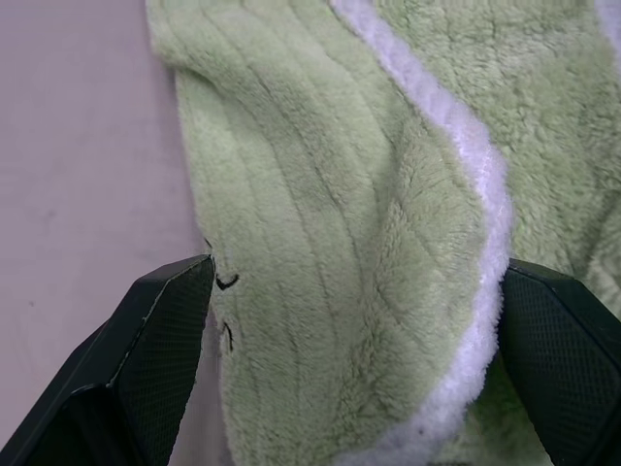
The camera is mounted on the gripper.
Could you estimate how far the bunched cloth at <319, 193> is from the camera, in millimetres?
108
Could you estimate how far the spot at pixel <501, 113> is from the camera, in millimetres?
95
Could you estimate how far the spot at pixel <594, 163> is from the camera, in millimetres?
89
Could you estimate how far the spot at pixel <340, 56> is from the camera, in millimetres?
112
